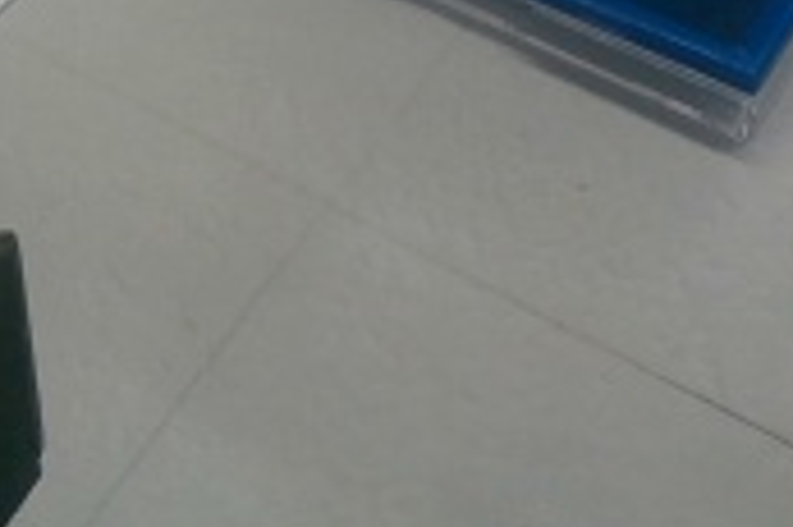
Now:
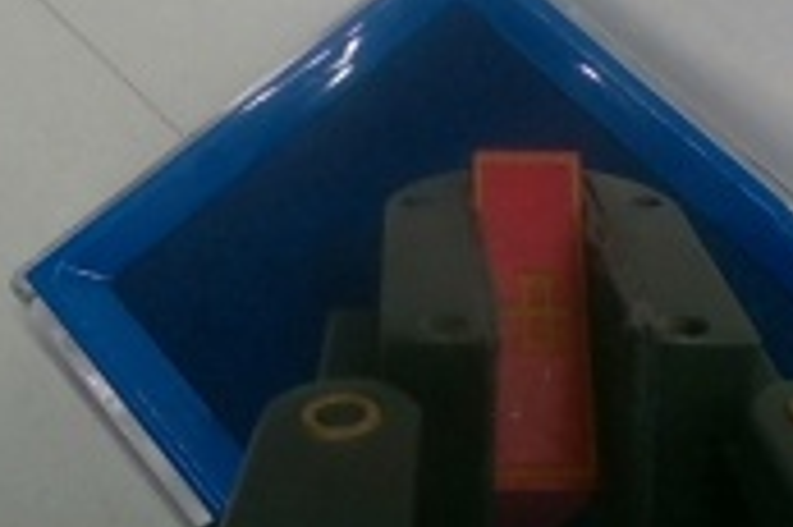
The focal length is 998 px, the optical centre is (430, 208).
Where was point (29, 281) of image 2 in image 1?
out of view
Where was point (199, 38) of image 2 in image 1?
out of view
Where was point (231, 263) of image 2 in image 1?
out of view
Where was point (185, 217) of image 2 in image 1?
out of view
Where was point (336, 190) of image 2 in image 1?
out of view
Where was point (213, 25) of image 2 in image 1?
out of view
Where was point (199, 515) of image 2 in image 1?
out of view
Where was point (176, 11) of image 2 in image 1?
out of view
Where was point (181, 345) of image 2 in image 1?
out of view
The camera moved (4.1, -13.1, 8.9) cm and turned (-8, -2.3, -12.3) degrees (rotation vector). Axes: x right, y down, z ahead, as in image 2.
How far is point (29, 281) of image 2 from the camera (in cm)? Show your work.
In image 1: out of view, so can't triangulate
Depth by eye ~ 13.4 cm
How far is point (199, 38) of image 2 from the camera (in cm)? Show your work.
In image 1: out of view, so can't triangulate
Depth by eye ~ 16.8 cm
